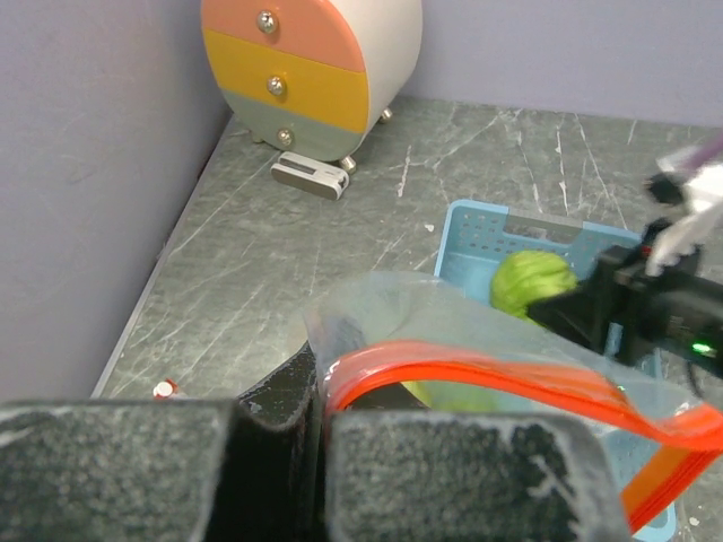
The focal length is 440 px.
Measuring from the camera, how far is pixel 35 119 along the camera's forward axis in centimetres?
37.9

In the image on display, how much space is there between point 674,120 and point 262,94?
62.8 cm

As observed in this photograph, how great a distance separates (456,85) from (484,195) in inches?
8.45

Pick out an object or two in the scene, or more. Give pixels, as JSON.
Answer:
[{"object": "zip-top bag", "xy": [486, 364]}]

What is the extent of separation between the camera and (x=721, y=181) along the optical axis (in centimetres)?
26.2

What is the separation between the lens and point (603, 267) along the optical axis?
0.304m

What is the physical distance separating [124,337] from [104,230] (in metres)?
0.121

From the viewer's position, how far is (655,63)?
2.020 feet

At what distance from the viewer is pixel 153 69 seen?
1.727 ft

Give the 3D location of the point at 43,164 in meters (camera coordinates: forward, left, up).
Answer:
(0.393, 0.285, 0.099)

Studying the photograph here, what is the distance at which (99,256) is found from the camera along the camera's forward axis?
0.481m

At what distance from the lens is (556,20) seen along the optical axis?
590 millimetres

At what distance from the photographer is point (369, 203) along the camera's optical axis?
600 millimetres

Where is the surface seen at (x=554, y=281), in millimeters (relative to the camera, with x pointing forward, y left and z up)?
(385, -169, -7)

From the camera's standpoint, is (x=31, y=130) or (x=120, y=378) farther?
(x=120, y=378)

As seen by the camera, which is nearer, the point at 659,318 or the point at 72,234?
the point at 659,318

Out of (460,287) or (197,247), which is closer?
(460,287)

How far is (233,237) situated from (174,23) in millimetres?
281
